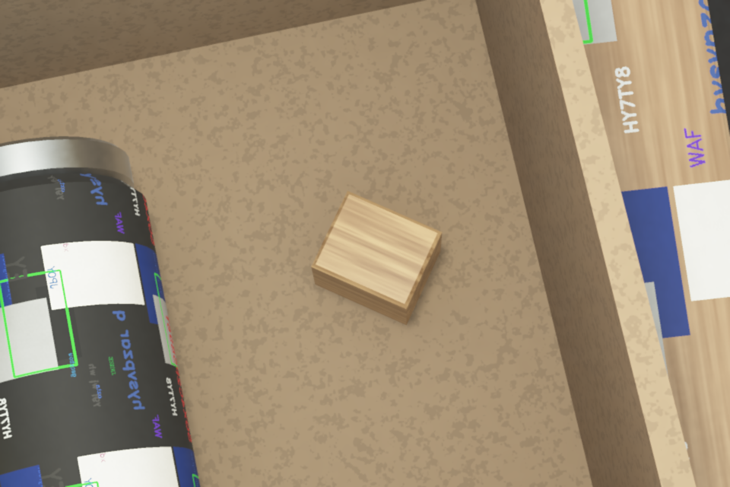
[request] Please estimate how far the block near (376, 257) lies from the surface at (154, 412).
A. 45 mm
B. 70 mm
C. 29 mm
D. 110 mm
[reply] D. 110 mm
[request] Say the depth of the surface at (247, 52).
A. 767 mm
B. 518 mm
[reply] A. 767 mm
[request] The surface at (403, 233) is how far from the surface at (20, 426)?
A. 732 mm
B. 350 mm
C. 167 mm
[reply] C. 167 mm
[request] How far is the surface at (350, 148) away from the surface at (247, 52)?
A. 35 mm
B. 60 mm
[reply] B. 60 mm
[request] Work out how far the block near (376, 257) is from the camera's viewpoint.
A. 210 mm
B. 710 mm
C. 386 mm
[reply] B. 710 mm
